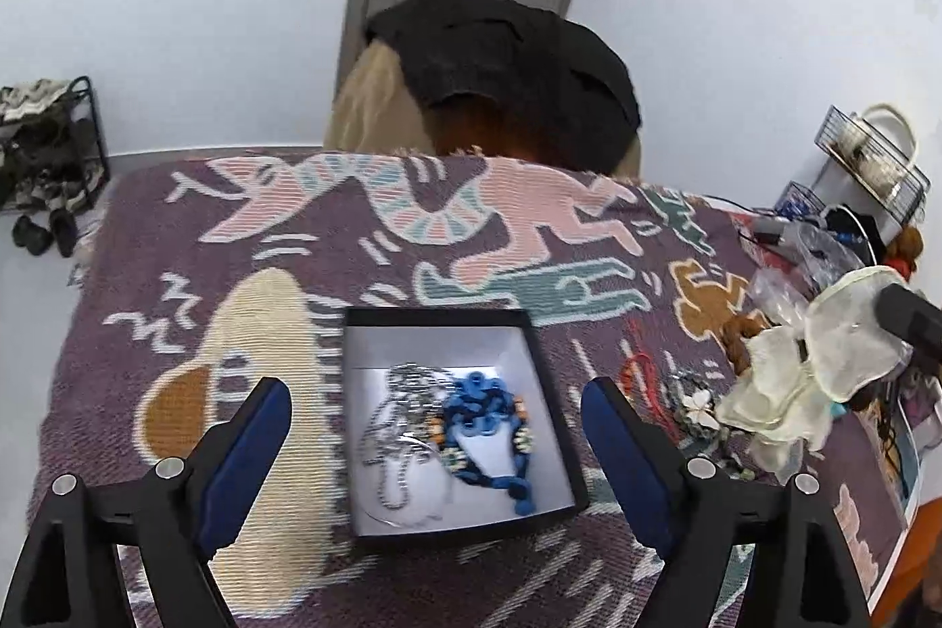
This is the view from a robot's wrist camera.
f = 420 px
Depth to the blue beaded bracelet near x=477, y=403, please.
~23.0 cm
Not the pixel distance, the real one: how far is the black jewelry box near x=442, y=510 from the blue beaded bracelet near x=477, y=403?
~6.5 cm
